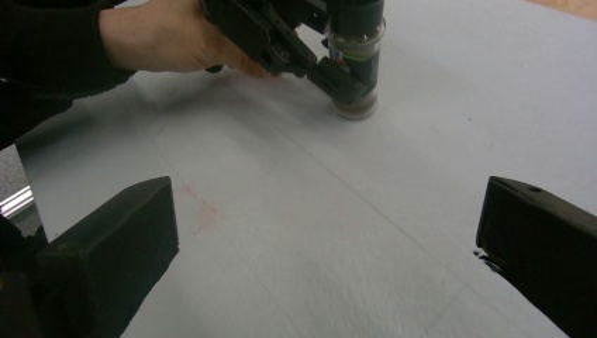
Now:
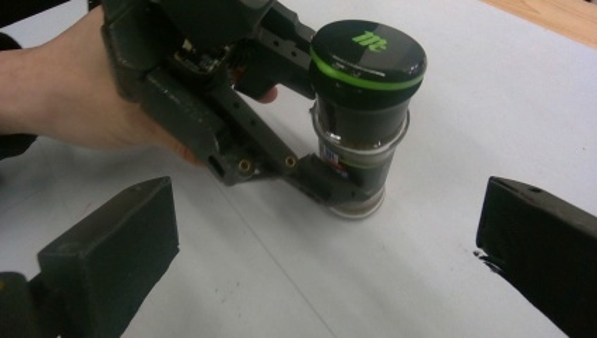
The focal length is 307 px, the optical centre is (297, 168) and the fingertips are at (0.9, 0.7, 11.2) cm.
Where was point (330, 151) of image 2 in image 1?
[337, 50]
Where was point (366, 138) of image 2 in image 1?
[359, 33]
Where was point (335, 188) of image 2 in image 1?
[341, 79]
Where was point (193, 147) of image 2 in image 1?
[250, 50]
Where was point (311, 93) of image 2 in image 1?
[323, 28]
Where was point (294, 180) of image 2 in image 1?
[315, 72]
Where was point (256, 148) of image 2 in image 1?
[290, 47]
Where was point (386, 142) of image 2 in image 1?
[372, 37]
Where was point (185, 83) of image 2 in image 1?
[250, 3]
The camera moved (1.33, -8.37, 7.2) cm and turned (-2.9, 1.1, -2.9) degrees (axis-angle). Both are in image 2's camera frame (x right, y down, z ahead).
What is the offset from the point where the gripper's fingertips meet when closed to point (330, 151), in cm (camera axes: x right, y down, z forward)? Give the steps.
Same point in image 1: (337, 50)
Lens distortion: small
Without the rotation = (337, 50) rotated by (2.9, -1.1, 2.9) degrees = (338, 34)
Shift in y = 34 - 151 = -117 px
Pixels from centre = 34 - 168 = -134 px
Depth = (focal length * move down - pixels from centre * move ahead) / shift = (307 * (-8.37) - (-134) * 7.2) / (-117) = (-2569.59 - (-964.8)) / (-117) = -1604.79 / (-117) = 13.7 cm
Right of the camera = (x - centre x) * depth / focal length = (330 - 297) * 13.7 / 307 = 1.5 cm
Down from the camera = (y - centre y) * depth / focal length = (151 - 168) * 13.7 / 307 = -0.8 cm
Offset = (right, down, depth) - fingertips = (1.5, -0.8, 13.7) - (0.9, 0.7, 11.2) = (0.6, -1.5, 2.5) cm
Between the fingers? no
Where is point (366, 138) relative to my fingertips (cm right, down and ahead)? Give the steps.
Same point in image 1: (359, 33)
Lens distortion: small
Without the rotation = (359, 33) rotated by (2.9, -1.1, 2.9) degrees = (362, 18)
Shift in y = 18 - 138 = -120 px
Pixels from centre = 18 - 168 = -150 px
Depth = (focal length * move down - pixels from centre * move ahead) / shift = (307 * (-8.37) - (-150) * 7.2) / (-120) = (-2569.59 - (-1080)) / (-120) = -1489.59 / (-120) = 12.4 cm
Right of the camera = (x - centre x) * depth / focal length = (366 - 297) * 12.4 / 307 = 2.8 cm
Down from the camera = (y - centre y) * depth / focal length = (138 - 168) * 12.4 / 307 = -1.2 cm
Offset = (right, down, depth) - fingertips = (2.8, -1.2, 12.4) - (0.9, 0.7, 11.2) = (1.9, -1.9, 1.2) cm
Between the fingers? no
